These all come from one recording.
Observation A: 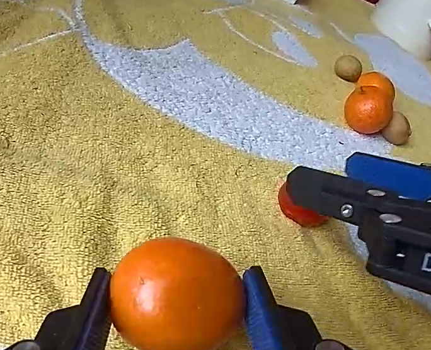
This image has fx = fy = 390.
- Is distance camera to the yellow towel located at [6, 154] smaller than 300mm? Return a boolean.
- True
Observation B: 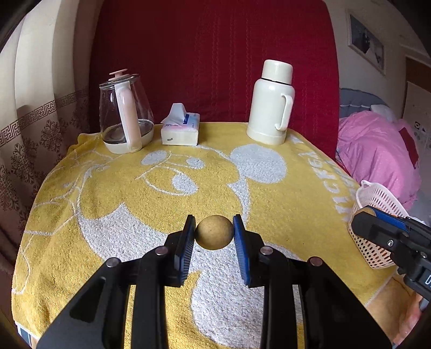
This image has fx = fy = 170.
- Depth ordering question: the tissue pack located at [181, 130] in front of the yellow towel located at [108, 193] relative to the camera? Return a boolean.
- False
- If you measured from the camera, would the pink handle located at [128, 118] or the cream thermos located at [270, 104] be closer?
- The pink handle
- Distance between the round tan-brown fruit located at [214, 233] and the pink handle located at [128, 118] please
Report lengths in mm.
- Roughly 289mm
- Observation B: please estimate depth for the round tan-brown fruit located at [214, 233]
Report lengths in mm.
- Roughly 109mm
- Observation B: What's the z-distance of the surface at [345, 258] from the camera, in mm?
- Roughly 174mm
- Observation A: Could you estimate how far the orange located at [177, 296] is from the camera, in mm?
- Roughly 99mm
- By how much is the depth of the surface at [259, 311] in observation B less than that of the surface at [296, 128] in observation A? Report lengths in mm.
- 143mm
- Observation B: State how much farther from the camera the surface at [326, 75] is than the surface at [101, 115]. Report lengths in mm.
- Roughly 510mm
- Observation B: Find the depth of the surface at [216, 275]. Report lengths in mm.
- Roughly 171mm
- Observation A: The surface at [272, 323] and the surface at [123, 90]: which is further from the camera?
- The surface at [123, 90]
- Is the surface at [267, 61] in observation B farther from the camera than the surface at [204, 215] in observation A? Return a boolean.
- True
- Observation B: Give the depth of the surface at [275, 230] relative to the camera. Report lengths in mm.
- Roughly 227mm
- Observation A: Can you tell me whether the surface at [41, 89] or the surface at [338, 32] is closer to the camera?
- The surface at [41, 89]
